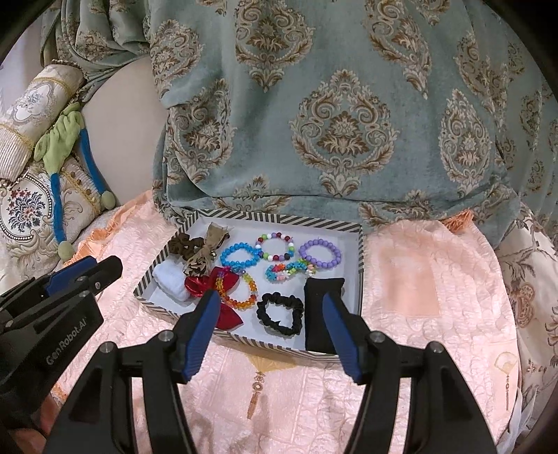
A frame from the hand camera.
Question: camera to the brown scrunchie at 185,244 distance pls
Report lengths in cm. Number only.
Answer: 35.9

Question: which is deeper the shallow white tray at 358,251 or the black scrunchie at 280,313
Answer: shallow white tray

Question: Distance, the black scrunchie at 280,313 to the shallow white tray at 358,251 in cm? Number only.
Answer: 15.5

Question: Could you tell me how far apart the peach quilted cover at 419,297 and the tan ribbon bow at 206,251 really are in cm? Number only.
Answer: 34.0

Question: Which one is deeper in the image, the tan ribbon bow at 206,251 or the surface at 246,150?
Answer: surface at 246,150

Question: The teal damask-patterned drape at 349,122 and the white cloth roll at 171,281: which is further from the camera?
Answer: teal damask-patterned drape

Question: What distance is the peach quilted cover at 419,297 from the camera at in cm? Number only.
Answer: 25.3

